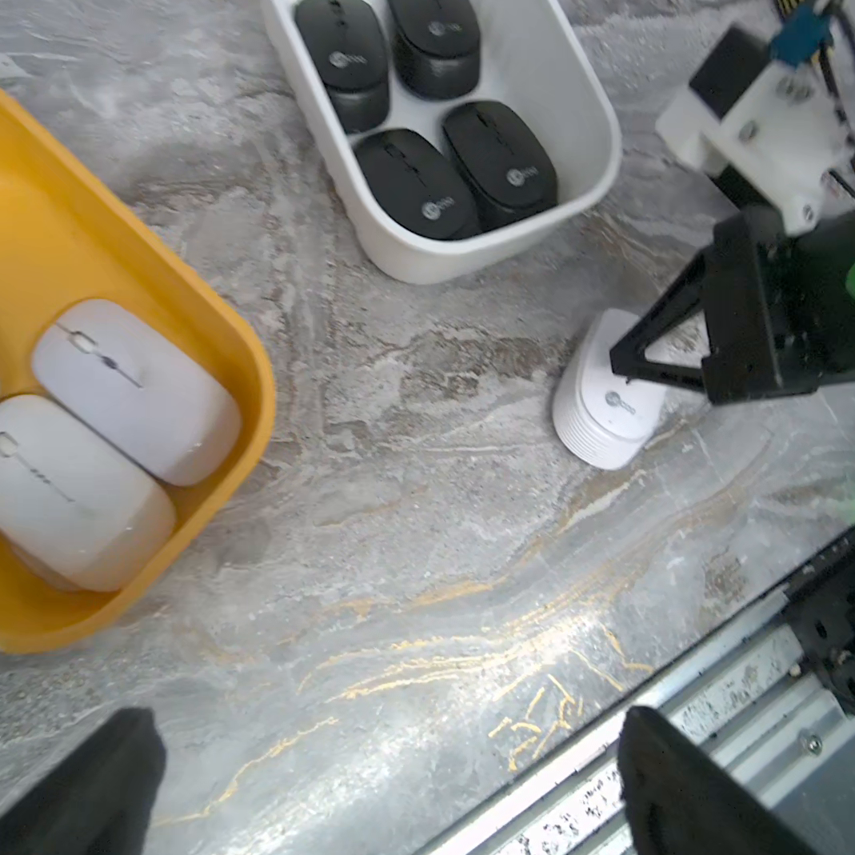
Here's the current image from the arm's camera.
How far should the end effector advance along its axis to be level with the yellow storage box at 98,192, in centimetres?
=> About 21.4 centimetres along the axis.
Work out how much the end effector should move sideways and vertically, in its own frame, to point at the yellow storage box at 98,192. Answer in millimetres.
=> The gripper should go 138 millimetres left and 71 millimetres up.
